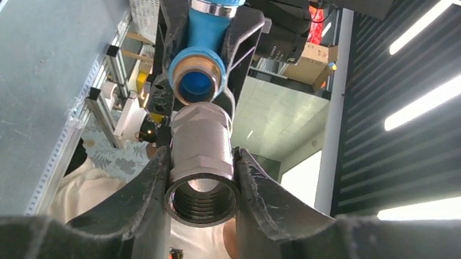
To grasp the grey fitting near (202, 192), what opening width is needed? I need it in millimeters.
21 mm.

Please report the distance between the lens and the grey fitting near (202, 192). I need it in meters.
0.122 m.

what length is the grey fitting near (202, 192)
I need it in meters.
0.049 m.

